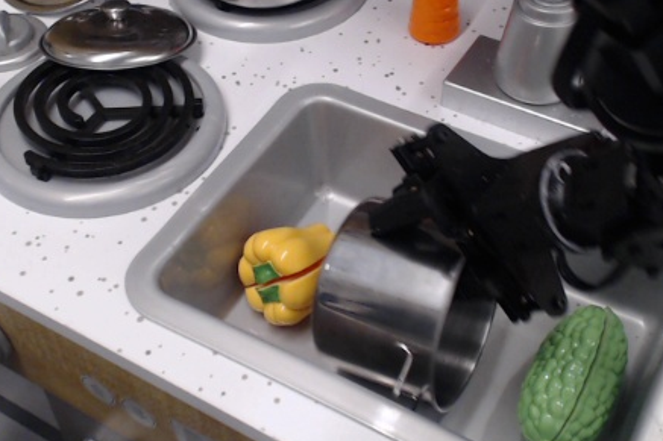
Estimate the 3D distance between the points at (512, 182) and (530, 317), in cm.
7.1
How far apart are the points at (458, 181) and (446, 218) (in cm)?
2.7
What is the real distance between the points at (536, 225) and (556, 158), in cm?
2.8
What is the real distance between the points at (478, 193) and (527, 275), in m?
0.042
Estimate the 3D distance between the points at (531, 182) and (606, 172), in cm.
3.8
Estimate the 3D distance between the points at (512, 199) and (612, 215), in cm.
4.8
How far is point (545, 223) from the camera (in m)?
0.349
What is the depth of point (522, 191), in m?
0.366
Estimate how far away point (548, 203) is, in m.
0.349
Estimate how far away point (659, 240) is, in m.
0.321
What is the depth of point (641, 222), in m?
0.329
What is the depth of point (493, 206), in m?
0.376
